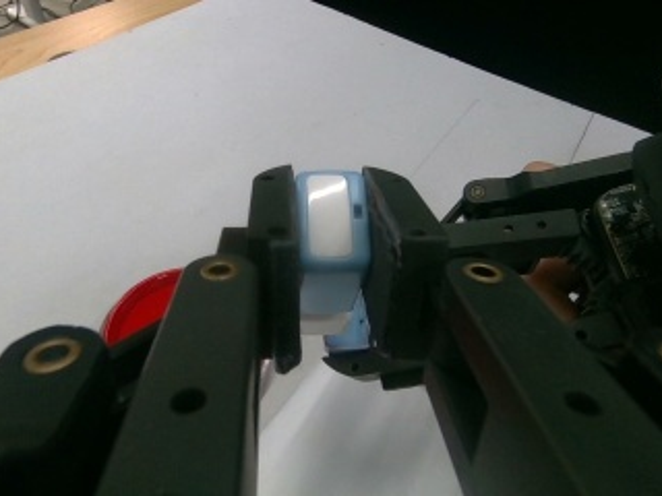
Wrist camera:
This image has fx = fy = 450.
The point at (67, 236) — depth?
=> 24.1 cm.
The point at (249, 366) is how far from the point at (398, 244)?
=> Roughly 3.9 cm.
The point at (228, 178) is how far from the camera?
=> Close to 29.4 cm.
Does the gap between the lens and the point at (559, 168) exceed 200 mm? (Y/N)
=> N
